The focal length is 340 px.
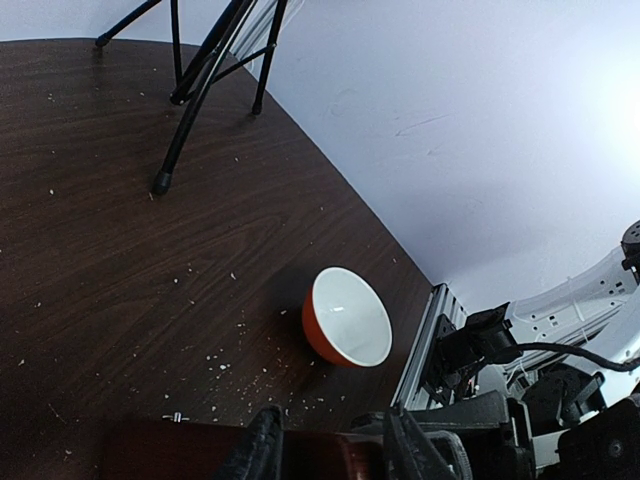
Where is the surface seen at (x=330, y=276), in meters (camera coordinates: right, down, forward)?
(0.001, 0.029, 0.373)

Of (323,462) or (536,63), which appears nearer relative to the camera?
(323,462)

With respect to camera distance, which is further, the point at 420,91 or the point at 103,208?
the point at 420,91

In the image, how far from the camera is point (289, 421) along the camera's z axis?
29.1cm

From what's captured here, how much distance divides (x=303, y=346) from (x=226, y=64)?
585mm

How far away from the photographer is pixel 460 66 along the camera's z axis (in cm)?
55.2

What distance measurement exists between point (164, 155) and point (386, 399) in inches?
16.14

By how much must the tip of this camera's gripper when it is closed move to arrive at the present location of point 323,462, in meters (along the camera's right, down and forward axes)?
(-0.003, 0.009, -0.009)

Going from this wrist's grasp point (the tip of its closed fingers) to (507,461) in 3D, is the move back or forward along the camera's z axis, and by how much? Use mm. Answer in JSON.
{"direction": "forward", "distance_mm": 33}

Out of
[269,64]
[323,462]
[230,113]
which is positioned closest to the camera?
[323,462]

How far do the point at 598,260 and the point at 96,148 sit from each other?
2.893ft

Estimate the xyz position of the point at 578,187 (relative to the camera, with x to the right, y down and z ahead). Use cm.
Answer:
(49.6, -12.4, 53.7)

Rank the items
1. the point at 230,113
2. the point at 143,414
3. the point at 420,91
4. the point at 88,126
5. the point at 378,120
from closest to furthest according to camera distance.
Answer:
the point at 143,414 → the point at 88,126 → the point at 230,113 → the point at 420,91 → the point at 378,120

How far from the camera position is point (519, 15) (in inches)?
18.21

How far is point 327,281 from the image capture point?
0.373 meters

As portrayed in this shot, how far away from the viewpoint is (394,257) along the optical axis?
623mm

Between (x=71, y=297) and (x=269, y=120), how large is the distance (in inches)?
19.07

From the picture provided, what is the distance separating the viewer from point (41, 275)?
0.199 meters

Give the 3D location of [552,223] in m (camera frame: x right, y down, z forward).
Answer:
(0.457, -0.054, 0.585)

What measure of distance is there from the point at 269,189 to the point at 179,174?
0.468 ft

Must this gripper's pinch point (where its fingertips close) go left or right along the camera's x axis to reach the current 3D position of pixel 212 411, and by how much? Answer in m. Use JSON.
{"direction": "left", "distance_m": 0.099}

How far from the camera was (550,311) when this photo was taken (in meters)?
0.379

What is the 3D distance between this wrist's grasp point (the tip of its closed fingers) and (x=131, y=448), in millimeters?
151

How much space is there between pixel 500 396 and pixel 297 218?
15.00 inches

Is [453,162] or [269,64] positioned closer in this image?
[269,64]

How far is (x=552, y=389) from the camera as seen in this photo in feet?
0.720

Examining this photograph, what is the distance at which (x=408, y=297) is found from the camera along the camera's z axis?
0.577m
